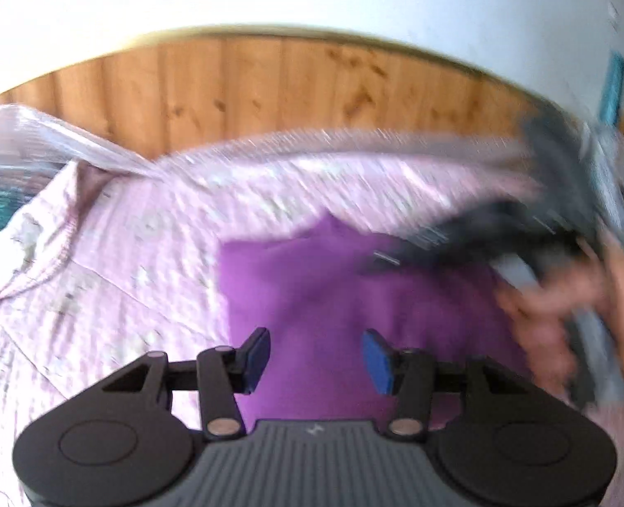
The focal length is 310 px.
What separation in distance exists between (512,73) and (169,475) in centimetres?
74.3

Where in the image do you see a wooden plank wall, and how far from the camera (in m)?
(272, 84), 0.406 m

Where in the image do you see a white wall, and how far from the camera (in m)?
(314, 6), 0.337 m

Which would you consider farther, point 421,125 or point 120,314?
point 421,125

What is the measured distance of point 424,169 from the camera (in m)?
0.515

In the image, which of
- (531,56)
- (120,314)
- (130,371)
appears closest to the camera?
(130,371)

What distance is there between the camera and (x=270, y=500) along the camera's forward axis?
0.039 meters

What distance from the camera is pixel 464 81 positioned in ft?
1.512

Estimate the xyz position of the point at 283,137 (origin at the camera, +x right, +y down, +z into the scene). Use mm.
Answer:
(-45, -182, 463)

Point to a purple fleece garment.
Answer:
[338,290]

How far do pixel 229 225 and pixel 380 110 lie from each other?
322 mm

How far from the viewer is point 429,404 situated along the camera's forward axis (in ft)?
0.214

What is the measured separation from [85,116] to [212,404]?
0.481m

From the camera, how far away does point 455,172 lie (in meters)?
0.534

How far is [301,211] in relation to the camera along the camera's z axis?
39.1cm

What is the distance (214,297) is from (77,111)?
367mm

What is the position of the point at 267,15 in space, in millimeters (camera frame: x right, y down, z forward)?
(-64, -333, 332)

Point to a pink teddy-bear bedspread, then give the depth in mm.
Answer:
[107,274], 279 mm

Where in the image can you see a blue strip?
(612,88)

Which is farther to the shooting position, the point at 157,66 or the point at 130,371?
the point at 157,66

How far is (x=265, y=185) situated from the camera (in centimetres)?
42.2

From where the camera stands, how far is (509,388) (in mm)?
68
